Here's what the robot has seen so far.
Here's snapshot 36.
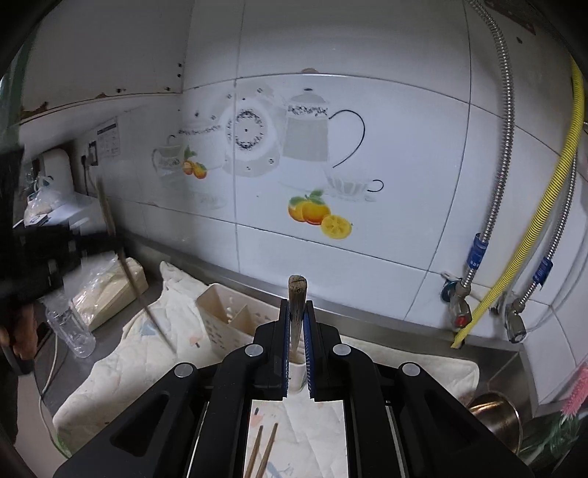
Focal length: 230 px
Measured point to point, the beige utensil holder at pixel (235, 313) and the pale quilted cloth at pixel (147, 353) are 9 inches apart.
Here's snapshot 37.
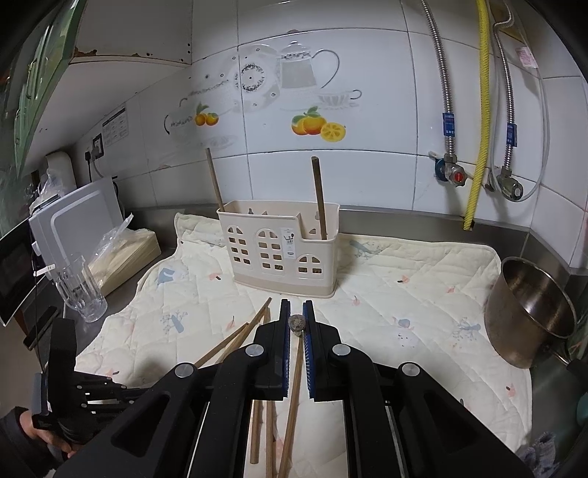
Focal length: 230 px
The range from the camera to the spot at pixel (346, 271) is 16 inches.
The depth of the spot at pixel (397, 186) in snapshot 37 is 15 inches.
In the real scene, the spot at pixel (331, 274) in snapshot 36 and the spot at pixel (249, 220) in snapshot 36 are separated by 7 inches, point to point.
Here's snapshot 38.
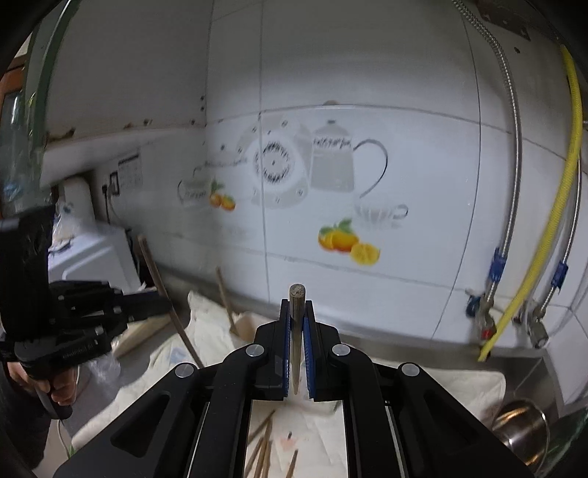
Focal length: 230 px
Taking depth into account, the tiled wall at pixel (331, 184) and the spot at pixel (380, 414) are 12 inches apart.
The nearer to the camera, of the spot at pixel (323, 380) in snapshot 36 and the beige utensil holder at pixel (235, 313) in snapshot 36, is the spot at pixel (323, 380) in snapshot 36.
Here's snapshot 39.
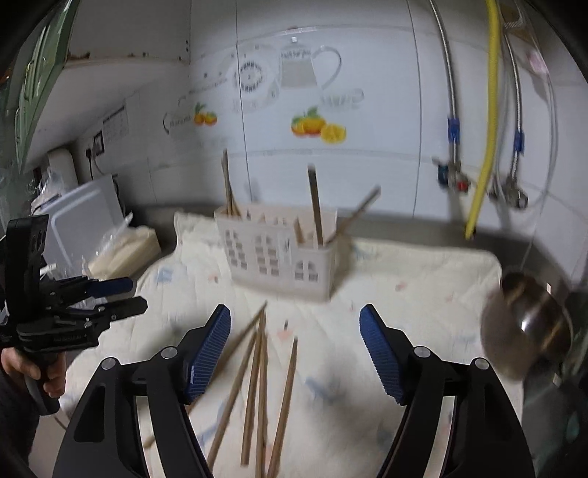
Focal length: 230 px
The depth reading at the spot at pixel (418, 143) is 12 inches.
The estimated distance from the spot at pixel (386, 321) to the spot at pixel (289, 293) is 7 inches.
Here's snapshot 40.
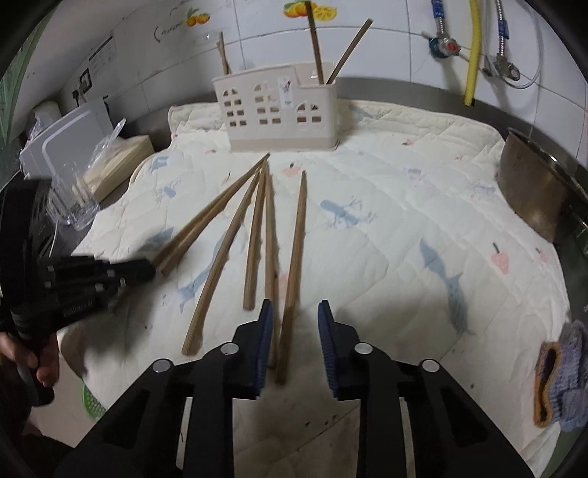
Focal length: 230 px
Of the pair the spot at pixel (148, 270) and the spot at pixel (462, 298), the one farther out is the spot at pixel (148, 270).
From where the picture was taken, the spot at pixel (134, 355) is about 5 inches away.
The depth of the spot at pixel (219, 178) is 12 inches.
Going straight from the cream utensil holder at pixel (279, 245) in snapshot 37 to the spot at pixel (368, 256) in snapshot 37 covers 7 inches.
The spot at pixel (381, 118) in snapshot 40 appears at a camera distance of 13 inches.
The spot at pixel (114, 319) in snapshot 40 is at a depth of 6 inches.
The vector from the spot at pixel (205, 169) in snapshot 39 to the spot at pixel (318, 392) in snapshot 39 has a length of 19 inches.
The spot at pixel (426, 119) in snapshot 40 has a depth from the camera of 12 inches.
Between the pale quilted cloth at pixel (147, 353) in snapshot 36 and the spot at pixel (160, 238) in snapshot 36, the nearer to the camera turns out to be the pale quilted cloth at pixel (147, 353) in snapshot 36.
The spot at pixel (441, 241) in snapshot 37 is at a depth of 15 inches.
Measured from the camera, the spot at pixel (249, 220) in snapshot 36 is 15 inches away.
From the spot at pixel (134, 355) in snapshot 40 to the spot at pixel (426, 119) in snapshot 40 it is 21 inches.
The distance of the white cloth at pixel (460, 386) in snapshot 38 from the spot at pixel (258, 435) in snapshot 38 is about 15 inches.
